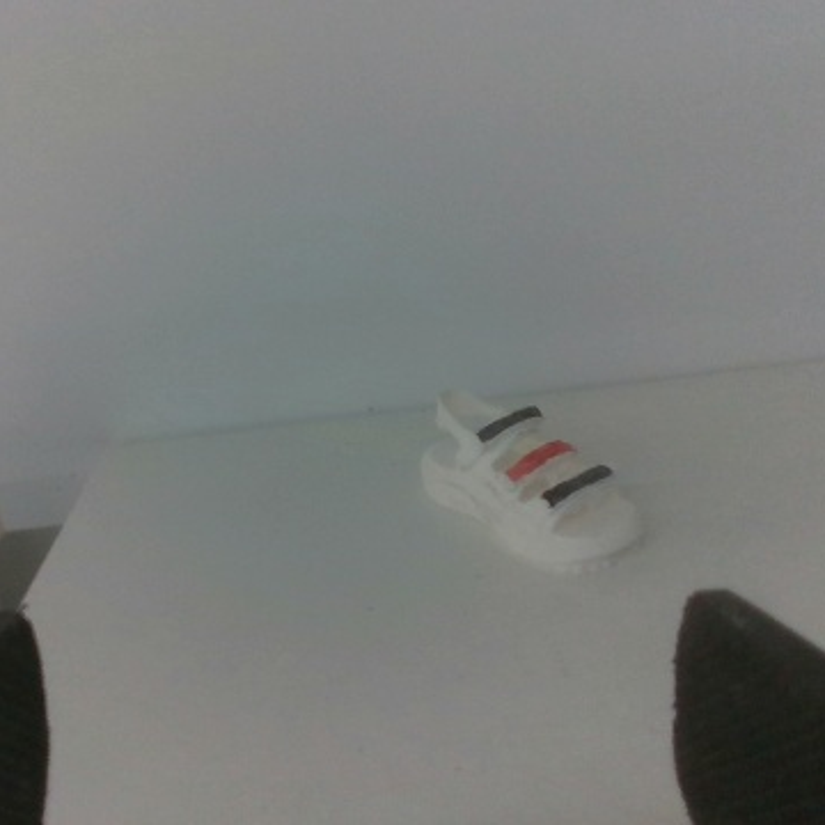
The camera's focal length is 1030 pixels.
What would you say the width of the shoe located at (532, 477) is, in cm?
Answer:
5.4 cm
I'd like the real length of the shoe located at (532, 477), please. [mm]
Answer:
112 mm
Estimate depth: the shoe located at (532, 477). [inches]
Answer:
18.7 in
